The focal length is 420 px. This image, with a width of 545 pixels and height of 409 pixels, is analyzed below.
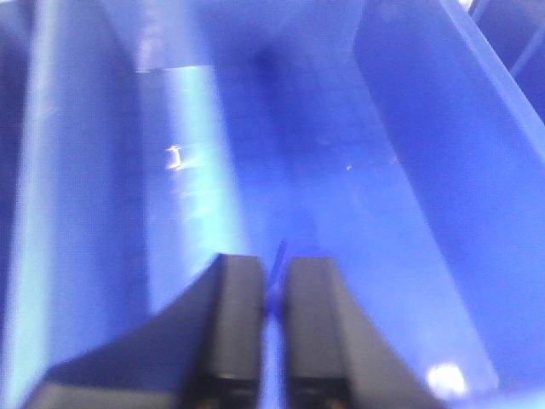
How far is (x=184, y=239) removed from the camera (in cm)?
41.4

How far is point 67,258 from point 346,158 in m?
0.318

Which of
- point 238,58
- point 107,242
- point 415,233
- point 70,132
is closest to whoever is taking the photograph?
point 70,132

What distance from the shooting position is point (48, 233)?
242 millimetres

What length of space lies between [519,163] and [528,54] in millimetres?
214

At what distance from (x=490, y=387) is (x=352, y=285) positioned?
13.4 cm

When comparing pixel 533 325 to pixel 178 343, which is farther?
pixel 533 325

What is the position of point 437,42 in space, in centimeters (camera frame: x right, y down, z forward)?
(15.6, -12.9, 37.9)

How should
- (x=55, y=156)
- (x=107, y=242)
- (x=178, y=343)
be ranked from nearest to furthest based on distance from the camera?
(x=178, y=343)
(x=55, y=156)
(x=107, y=242)

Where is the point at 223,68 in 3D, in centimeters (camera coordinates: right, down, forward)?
(-4.9, -15.4, 55.0)

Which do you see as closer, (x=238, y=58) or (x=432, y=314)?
(x=432, y=314)

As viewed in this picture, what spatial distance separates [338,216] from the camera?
436 mm

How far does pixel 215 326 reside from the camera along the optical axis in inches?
3.32

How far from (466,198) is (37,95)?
0.346 m

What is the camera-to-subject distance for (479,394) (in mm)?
347

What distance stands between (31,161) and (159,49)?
0.287 m

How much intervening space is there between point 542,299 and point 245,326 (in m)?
0.297

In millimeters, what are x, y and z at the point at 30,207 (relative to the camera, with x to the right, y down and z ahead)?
(-134, 12, 249)

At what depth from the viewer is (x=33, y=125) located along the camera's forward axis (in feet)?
0.915

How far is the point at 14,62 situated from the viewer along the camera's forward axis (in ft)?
1.241

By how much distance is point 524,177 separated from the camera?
0.301m

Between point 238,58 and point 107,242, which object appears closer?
point 107,242

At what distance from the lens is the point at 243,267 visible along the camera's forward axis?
109mm
